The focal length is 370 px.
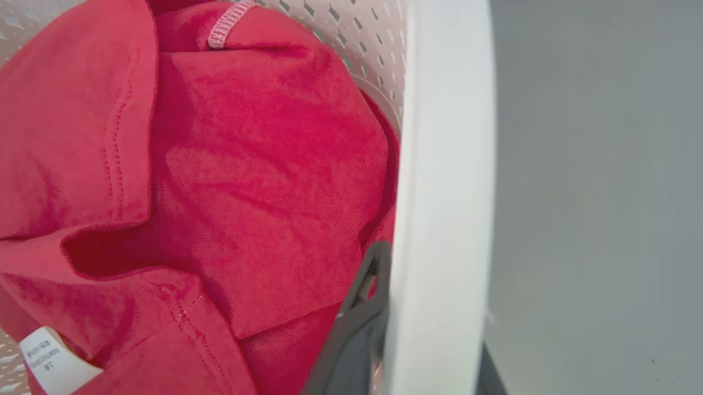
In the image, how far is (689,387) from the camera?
0.151 metres

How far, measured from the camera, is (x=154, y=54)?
14.5cm

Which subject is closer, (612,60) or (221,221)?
(221,221)

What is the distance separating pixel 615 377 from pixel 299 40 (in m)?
0.211

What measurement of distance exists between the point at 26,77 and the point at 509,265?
22.4 cm

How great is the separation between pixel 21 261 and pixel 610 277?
0.250m

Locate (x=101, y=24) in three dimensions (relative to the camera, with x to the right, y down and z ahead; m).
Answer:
(-0.092, -0.064, 0.151)

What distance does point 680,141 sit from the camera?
0.167 metres

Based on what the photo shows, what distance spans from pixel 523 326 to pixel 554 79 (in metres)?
0.134

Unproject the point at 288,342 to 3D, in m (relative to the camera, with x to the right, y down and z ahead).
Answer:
(-0.024, 0.057, 0.146)

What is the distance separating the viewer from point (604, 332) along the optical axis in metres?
0.167

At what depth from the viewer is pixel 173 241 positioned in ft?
0.492

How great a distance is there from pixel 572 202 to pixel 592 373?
3.44 inches

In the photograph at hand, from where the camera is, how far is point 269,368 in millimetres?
145

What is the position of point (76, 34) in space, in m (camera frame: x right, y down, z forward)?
(-0.103, -0.061, 0.153)

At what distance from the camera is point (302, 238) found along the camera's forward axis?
144 mm

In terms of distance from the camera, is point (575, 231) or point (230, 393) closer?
point (230, 393)

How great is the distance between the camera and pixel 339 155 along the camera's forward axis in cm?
14.8

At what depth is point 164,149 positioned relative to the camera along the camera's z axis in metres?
0.148

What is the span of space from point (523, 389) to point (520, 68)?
17.3cm

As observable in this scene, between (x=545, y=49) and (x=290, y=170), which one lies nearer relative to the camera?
(x=290, y=170)
